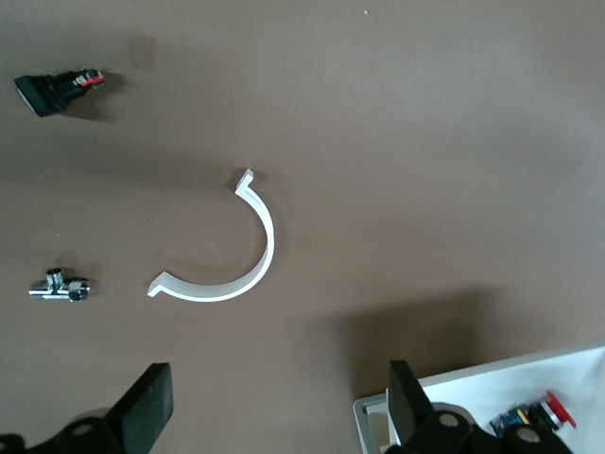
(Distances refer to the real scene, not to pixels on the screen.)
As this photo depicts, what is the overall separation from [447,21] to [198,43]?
0.25 metres

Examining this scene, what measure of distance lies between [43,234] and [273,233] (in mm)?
261

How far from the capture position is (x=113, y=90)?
359mm

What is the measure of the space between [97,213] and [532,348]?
2.140 feet

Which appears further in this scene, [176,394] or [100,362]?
[176,394]

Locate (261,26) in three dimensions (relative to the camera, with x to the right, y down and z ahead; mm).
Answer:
(-42, -196, 349)

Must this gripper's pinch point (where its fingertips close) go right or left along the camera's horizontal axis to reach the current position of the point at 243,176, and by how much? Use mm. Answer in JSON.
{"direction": "left", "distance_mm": 58}

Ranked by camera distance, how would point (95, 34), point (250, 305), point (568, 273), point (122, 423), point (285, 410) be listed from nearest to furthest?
point (122, 423)
point (95, 34)
point (250, 305)
point (568, 273)
point (285, 410)

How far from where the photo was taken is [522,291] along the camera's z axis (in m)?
0.53

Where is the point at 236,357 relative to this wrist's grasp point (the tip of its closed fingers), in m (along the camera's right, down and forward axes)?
(-0.088, 0.119, 0.358)

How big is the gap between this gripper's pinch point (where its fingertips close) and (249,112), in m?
0.29

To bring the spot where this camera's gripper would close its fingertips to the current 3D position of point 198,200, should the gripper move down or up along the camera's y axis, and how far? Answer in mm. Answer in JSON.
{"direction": "up", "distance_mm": 98}

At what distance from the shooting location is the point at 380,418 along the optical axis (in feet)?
1.87

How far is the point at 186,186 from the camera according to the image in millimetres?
408

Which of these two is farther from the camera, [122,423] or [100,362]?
[100,362]

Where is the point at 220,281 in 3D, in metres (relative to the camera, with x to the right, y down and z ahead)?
(-0.108, 0.064, 0.465)

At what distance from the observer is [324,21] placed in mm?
353

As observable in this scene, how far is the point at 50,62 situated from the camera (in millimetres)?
343

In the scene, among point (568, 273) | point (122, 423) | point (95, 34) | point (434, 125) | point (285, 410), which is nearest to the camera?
point (122, 423)

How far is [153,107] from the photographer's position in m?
0.37

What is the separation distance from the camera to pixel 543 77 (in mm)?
399

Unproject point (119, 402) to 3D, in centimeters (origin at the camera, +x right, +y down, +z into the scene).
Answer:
(-6.0, 5.5, 11.8)

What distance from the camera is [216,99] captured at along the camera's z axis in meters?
0.37

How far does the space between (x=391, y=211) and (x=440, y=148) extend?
9.1 centimetres

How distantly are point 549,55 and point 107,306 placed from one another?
1.945ft

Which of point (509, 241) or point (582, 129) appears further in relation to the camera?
point (509, 241)

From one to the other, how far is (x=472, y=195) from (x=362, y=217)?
139 mm
